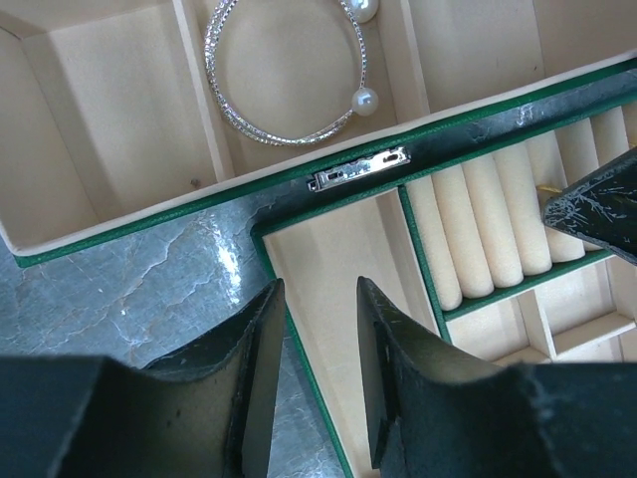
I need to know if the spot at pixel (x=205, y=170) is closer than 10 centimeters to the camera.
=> No.
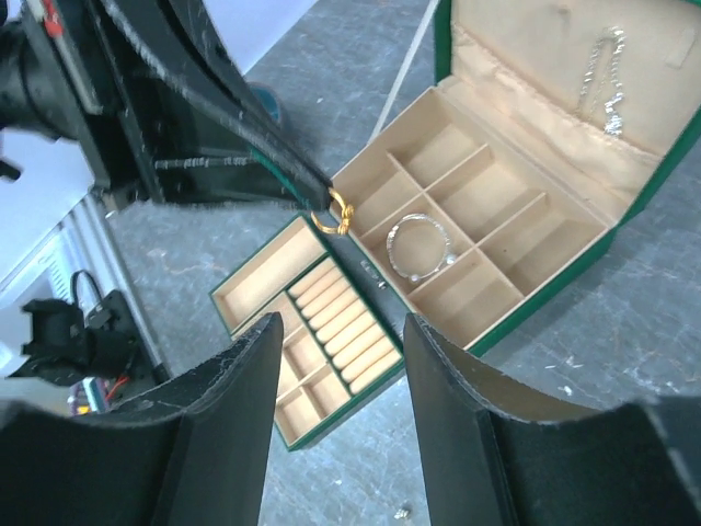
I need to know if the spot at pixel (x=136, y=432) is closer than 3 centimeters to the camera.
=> No.
